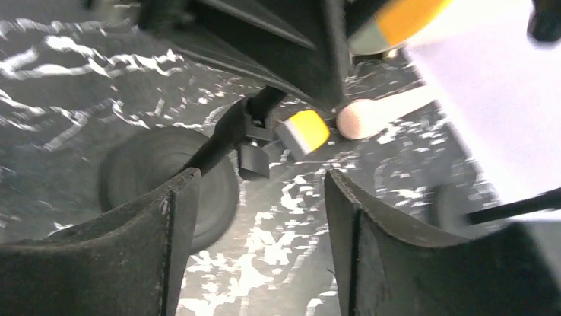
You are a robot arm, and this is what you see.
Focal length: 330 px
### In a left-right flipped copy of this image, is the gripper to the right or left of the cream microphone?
right

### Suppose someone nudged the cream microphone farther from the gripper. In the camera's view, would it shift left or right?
right

